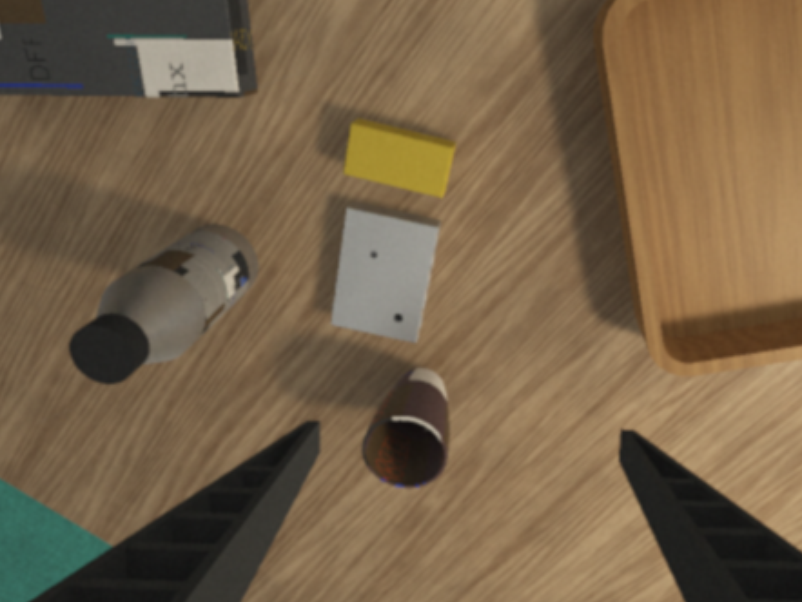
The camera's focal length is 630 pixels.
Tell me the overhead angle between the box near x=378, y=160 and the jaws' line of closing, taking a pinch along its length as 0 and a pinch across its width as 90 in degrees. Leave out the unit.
12
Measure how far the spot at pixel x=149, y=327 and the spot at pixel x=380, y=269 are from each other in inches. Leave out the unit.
5.0
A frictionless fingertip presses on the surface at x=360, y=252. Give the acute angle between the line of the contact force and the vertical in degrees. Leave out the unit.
1
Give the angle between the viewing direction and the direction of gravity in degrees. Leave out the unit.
26
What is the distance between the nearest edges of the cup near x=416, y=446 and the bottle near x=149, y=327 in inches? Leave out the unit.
4.1
